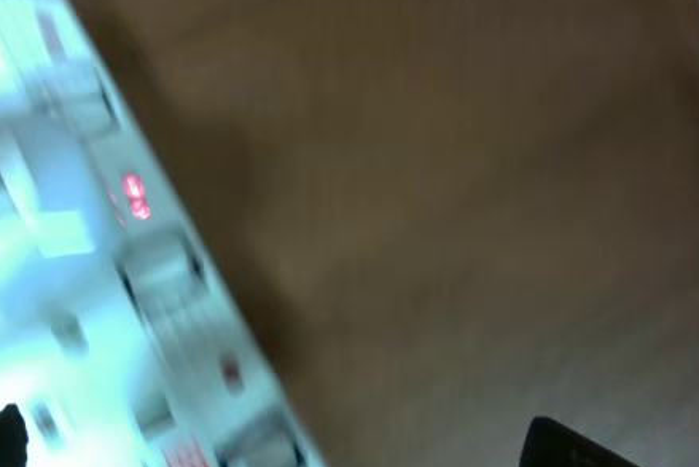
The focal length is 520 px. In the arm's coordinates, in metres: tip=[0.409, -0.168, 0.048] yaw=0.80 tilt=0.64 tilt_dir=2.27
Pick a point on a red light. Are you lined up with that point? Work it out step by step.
Red light: at (132, 185)
Going straight down, the gripper lands at: (264, 417)
Gap right in the picture ≈ -0.037 m
Gap up in the picture ≈ 0.061 m
Picture right, in the arm's axes = (cos(yaw), sin(yaw)) = (cos(0.80), sin(0.80)) = (0.697, 0.717)
Picture up, in the arm's axes = (-sin(yaw), cos(yaw)) = (-0.717, 0.697)
Move = gap right × picture right + gap up × picture up = -0.037 × (0.697, 0.717) + 0.061 × (-0.717, 0.697) = (-0.070, 0.016) m
Goal = tip + move = (0.409, -0.168) + (-0.070, 0.016) = (0.339, -0.152) m
Length of the move = √((-0.070)² + 0.016²) = 0.072 m
Lined up (within 0.02 m)? 0.072 ≥ 0.02, so no
